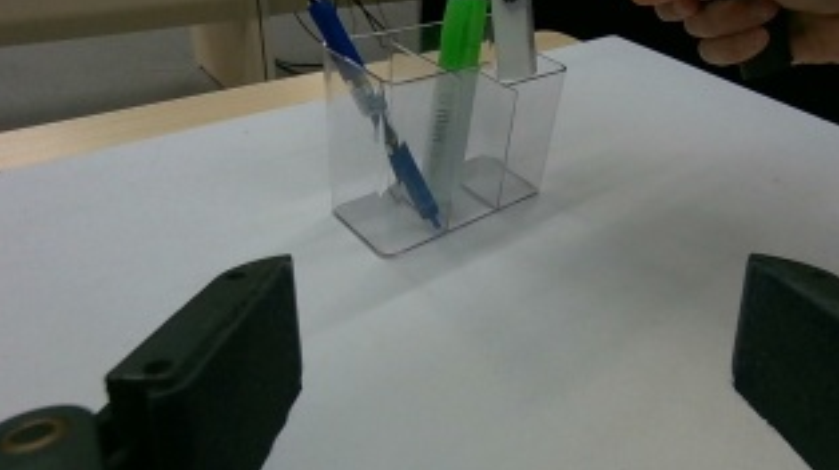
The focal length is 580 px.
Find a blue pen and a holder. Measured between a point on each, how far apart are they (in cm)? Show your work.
Blue pen: at (321, 9), depth: about 27.7 cm
Holder: at (471, 121), depth: about 30.0 cm
Difference across the image: about 8.7 cm
Depth difference = 30.0 - 27.7 = 2.3 cm
Straight-line distance = sqrt(difference across the image^2 + depth difference^2) = sqrt(8.7^2 + 2.3^2) = 9.0 cm
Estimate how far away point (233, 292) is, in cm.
8.4
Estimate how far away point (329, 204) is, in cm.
35.5
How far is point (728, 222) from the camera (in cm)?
38.3
